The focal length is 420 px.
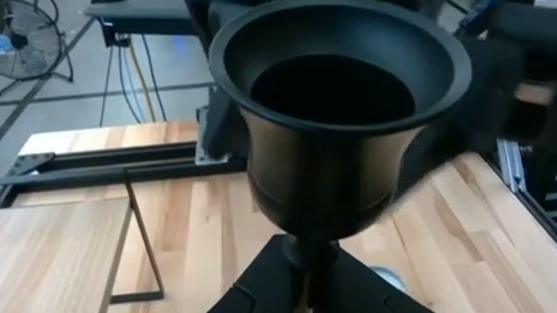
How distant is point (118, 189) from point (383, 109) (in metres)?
0.59

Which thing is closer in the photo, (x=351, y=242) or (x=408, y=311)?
(x=408, y=311)

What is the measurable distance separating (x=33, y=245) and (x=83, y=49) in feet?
12.07

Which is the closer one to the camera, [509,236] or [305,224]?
[305,224]

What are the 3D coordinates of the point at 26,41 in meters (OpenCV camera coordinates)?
(-1.864, -0.848, 3.022)

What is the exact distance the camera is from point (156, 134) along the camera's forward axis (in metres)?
0.73

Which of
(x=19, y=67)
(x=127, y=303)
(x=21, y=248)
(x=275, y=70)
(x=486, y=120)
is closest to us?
(x=275, y=70)

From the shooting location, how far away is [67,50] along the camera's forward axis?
3.32m

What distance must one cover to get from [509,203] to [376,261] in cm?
22.0

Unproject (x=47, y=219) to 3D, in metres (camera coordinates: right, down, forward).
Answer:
(-0.204, 0.055, 0.355)

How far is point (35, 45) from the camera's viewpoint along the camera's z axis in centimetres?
305.5

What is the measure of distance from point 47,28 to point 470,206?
3393 mm

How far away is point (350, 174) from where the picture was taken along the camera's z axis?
0.07 m

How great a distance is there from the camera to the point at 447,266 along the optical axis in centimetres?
48.1

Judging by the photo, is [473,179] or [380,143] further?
[473,179]

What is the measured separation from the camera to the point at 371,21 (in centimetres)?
8.6

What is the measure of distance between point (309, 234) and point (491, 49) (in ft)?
0.41

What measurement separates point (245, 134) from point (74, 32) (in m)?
4.03

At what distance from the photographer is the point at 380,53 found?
87 mm

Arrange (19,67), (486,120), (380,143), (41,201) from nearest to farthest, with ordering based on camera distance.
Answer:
(380,143) → (486,120) → (41,201) → (19,67)

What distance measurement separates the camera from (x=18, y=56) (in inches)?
118.45

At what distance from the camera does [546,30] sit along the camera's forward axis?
0.16m

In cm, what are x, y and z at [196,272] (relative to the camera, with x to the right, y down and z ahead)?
(-9.9, 13.9, 48.5)
